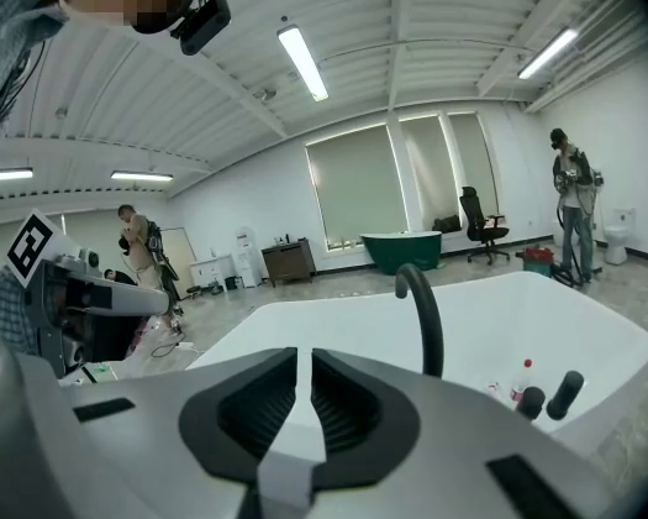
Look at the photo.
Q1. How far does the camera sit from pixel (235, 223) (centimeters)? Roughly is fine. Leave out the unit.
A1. 338

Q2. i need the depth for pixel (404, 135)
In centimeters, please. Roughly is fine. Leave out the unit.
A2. 256

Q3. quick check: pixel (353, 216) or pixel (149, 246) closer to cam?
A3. pixel (149, 246)

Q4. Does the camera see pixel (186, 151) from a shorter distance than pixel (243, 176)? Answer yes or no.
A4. Yes

